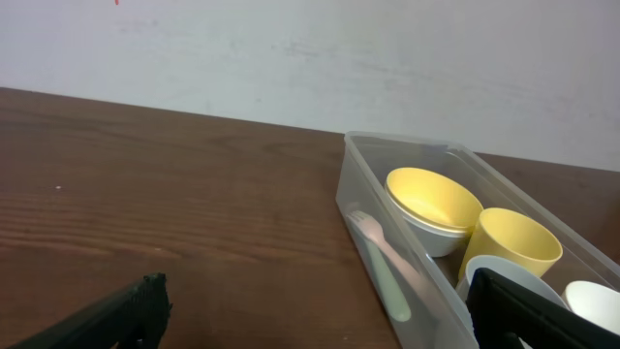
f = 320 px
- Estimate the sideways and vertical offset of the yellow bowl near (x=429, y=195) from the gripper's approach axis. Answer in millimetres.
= 158 to the right, then 139 down
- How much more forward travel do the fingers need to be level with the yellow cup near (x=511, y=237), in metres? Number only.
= 0.197
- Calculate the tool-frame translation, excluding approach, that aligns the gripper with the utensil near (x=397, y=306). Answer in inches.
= 3.2 to the right, then 6.7 down
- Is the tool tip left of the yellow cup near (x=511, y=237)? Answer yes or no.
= Yes.
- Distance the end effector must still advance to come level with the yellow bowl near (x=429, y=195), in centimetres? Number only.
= 29.8
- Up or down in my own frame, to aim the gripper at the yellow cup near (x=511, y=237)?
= down
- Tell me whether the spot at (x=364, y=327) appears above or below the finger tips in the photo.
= Below.
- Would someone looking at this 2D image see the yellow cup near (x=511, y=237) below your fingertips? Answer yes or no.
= No.
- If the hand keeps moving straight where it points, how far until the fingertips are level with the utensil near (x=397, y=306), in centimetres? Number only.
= 14.2
